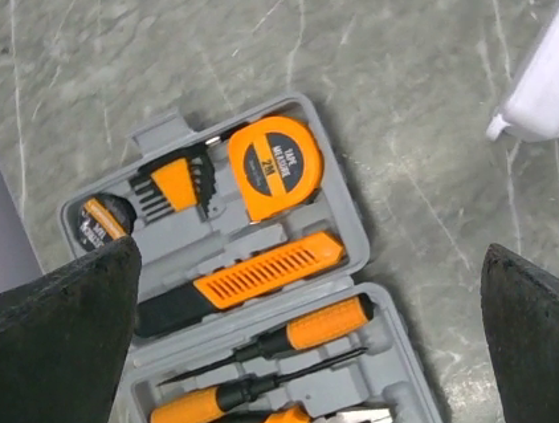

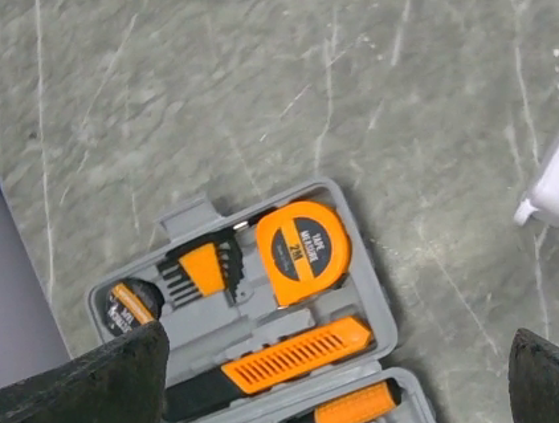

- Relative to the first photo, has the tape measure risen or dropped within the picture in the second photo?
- Dropped.
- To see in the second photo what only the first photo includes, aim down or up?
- Down.
